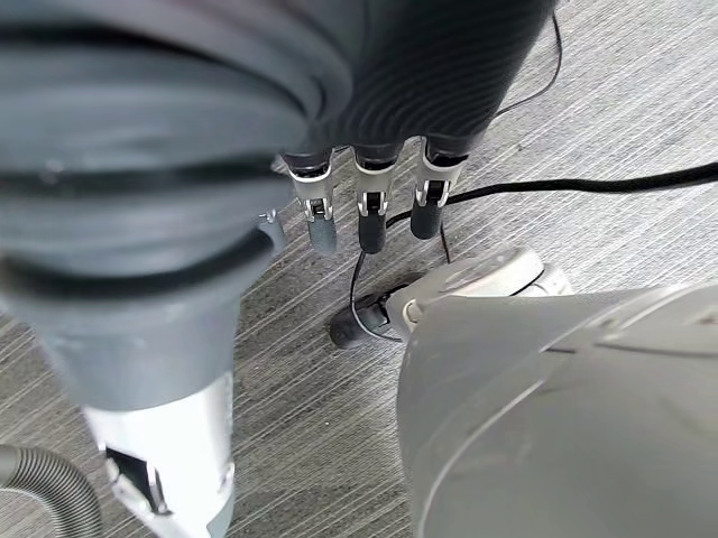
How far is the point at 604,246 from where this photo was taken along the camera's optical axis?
554 millimetres

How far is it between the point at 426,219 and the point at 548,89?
48.1cm

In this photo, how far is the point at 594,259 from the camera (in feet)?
1.829

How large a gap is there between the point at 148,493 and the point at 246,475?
2.171ft

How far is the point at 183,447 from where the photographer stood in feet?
0.223

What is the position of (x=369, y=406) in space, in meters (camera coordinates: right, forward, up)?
(0.046, 0.610, -0.204)

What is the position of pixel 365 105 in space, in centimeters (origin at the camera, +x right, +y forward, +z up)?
(0.5, 7.8, 4.0)

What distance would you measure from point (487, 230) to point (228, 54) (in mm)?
579

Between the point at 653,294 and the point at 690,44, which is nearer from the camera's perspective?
the point at 653,294

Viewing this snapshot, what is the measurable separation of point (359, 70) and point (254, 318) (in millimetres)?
570

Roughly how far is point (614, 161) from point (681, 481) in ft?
2.040

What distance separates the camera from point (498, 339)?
0.154 metres

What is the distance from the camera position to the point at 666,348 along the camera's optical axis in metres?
0.096

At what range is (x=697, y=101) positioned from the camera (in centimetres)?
51.7

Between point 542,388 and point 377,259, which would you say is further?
point 377,259

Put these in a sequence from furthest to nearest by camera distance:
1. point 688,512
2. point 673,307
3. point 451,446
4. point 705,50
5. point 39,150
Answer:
1. point 705,50
2. point 451,446
3. point 673,307
4. point 688,512
5. point 39,150

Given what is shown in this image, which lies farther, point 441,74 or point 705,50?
point 705,50

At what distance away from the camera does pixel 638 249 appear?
0.550m

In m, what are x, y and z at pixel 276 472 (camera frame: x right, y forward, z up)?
(-0.119, 0.638, -0.331)

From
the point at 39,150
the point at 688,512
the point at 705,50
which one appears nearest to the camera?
the point at 39,150

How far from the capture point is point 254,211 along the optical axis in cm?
6.2

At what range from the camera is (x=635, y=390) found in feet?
0.303

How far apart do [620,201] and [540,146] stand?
0.492ft
